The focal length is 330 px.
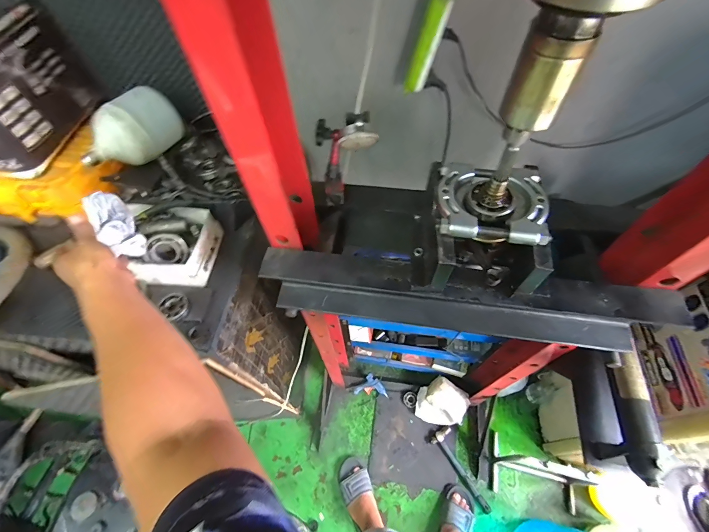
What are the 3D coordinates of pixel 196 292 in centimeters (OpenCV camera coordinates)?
(-30.5, 5.1, 63.2)

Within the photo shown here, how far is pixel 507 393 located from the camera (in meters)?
1.307

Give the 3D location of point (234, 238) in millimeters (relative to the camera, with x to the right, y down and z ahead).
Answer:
(-261, -61, 712)

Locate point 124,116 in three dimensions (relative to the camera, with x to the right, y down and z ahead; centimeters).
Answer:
(-44.0, -28.6, 62.9)

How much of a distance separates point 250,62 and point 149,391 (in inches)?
13.66

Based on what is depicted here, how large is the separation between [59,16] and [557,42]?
2.894ft

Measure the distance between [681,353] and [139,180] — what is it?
48.50 inches

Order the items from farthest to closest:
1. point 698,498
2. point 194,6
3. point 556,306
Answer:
point 698,498 > point 556,306 > point 194,6

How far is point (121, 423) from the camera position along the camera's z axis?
0.965ft

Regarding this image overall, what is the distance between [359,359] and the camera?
1.415 meters

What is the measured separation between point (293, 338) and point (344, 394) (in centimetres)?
39.9

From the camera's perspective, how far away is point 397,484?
4.070 ft

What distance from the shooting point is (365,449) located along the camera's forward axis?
51.15 inches

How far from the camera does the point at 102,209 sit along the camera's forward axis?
51.6 centimetres

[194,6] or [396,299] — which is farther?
[396,299]

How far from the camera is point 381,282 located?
477 millimetres

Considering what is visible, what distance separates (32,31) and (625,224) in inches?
43.04

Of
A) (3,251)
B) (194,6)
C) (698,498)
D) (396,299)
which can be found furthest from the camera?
(698,498)

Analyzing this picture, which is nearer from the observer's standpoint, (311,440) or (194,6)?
(194,6)

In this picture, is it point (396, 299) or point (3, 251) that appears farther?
point (3, 251)

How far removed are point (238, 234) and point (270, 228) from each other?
0.256 meters

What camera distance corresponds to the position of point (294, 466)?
128.0 cm

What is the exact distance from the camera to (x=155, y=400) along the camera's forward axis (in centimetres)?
31.3
